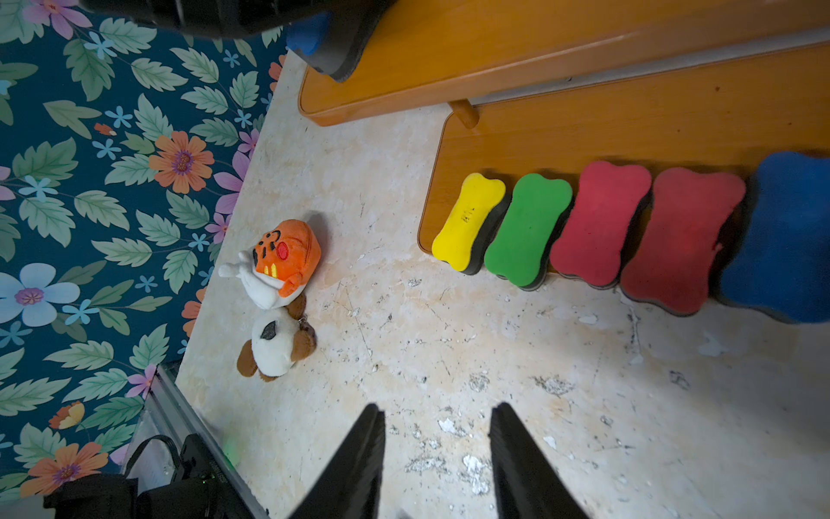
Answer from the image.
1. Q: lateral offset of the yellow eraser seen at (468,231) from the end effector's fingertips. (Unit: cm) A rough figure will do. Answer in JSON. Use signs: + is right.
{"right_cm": 3}
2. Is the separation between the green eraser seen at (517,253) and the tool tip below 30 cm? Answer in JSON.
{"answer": true}
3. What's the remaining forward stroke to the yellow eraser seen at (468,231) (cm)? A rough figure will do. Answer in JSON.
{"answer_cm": 14}
